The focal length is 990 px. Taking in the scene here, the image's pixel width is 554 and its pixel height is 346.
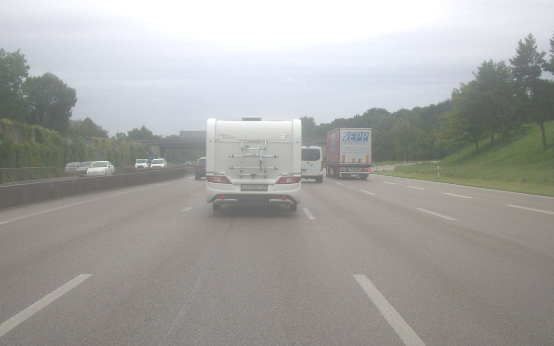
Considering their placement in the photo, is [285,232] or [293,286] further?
[285,232]

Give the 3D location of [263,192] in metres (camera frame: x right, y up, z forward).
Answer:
(-0.29, -0.56, 23.98)

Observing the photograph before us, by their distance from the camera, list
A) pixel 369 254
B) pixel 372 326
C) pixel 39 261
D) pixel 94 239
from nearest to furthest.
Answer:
pixel 372 326 < pixel 39 261 < pixel 369 254 < pixel 94 239

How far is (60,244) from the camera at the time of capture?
16.8m

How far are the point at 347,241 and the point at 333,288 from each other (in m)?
6.45

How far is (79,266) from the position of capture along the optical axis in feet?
44.3

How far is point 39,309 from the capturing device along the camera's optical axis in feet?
32.1

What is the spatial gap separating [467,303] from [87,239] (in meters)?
9.21

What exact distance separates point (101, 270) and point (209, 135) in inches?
427

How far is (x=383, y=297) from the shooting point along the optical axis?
35.6ft

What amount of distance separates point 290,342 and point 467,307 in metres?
2.77

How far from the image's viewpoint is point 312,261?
47.8 feet

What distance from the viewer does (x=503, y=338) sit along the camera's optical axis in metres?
8.39

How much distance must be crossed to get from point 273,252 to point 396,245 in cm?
262

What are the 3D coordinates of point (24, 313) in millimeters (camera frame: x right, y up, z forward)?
(-2410, -1374, 9505)

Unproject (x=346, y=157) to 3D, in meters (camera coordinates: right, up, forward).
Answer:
(5.40, 0.86, 74.24)

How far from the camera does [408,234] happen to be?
1975 centimetres

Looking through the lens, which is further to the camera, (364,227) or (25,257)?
(364,227)

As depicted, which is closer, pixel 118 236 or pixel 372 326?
pixel 372 326

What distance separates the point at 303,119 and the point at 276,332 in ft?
51.9

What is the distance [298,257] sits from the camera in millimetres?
15092

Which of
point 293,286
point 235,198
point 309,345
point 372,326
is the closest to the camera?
point 309,345

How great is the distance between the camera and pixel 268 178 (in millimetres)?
24056
